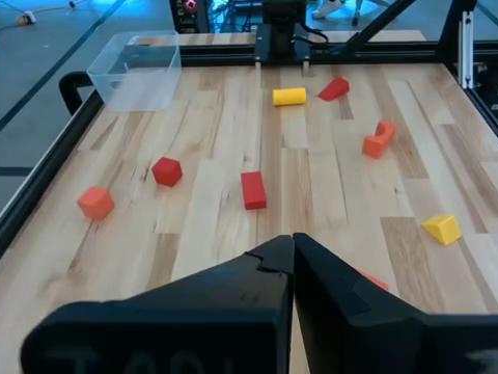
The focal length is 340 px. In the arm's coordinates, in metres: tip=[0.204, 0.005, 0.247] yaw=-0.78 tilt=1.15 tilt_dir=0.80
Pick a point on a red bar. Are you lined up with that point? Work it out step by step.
Red bar: at (251, 178)
Where the gripper would land, going straight down: below the picture
Offset right in the picture ≈ -0.027 m
Offset up in the picture ≈ 0.299 m
Picture right, in the arm's axes = (cos(yaw), sin(yaw)) = (cos(-0.78), sin(-0.78)) = (0.711, -0.703)
Picture up, in the arm's axes = (-sin(yaw), cos(yaw)) = (0.703, 0.711)
Move = offset right × picture right + offset up × picture up = -0.027 × (0.711, -0.703) + 0.299 × (0.703, 0.711) = (0.191, 0.232) m
Goal = tip + move = (0.204, 0.005) + (0.191, 0.232) = (0.395, 0.237) m
Length of the move = √(0.191² + 0.232²) = 0.301 m
Lined up (within 0.02 m)? 0.301 ≥ 0.02, so no
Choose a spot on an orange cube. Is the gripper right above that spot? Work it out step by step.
Orange cube: at (94, 202)
Where the gripper would land, going straight down: below the picture
Offset right in the picture ≈ -0.235 m
Offset up in the picture ≈ 0.245 m
Picture right, in the arm's axes = (cos(yaw), sin(yaw)) = (cos(-0.78), sin(-0.78)) = (0.711, -0.703)
Picture up, in the arm's axes = (-sin(yaw), cos(yaw)) = (0.703, 0.711)
Move = offset right × picture right + offset up × picture up = -0.235 × (0.711, -0.703) + 0.245 × (0.703, 0.711) = (0.005, 0.339) m
Goal = tip + move = (0.204, 0.005) + (0.005, 0.339) = (0.209, 0.344) m
Length of the move = √(0.005² + 0.339²) = 0.339 m
Lined up (within 0.02 m)? 0.339 ≥ 0.02, so no
